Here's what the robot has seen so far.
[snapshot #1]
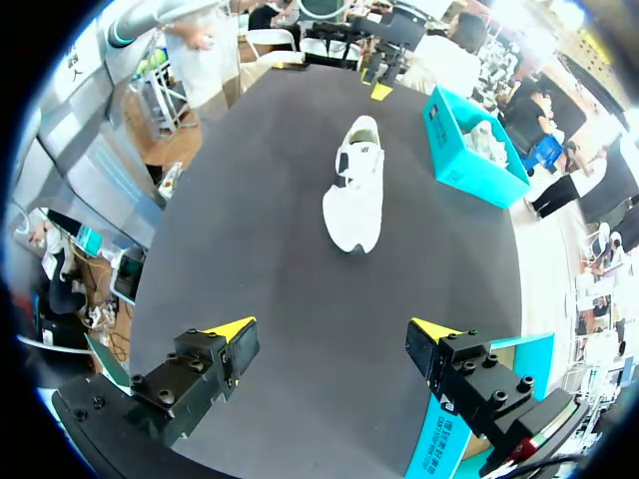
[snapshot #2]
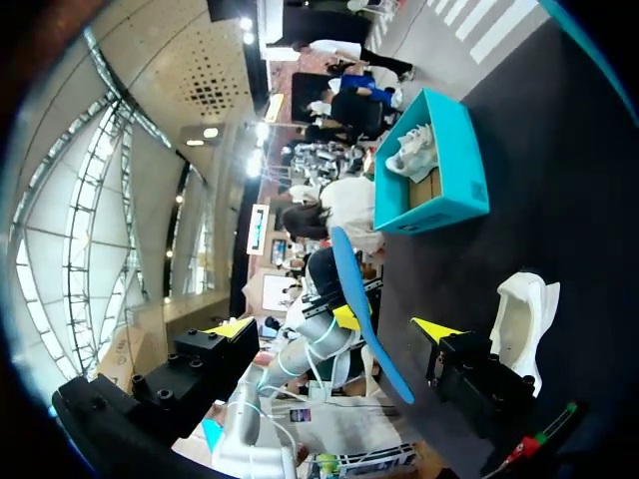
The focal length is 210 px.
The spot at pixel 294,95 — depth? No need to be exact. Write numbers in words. four thousand six hundred twenty-nine millimetres
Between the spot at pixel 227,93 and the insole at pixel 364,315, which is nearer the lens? the insole at pixel 364,315
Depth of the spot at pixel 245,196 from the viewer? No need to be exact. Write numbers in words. six thousand three hundred twenty millimetres
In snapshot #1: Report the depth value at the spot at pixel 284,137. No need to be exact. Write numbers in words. four hundred eighty-one millimetres
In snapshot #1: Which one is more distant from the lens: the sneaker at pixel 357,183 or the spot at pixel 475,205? the spot at pixel 475,205
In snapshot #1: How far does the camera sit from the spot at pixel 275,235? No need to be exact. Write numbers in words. three hundred eighty-eight millimetres
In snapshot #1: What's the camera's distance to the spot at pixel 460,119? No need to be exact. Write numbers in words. six hundred one millimetres
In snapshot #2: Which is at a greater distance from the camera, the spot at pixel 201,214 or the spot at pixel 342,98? the spot at pixel 201,214
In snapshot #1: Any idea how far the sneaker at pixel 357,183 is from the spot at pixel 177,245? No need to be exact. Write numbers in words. three hundred eighty-one millimetres
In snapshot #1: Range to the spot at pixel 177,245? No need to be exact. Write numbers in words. three hundred fifty millimetres
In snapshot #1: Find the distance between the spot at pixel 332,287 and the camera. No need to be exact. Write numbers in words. three hundred sixty-nine millimetres
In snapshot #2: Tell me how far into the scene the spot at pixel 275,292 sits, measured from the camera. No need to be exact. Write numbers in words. six thousand one hundred forty-seven millimetres
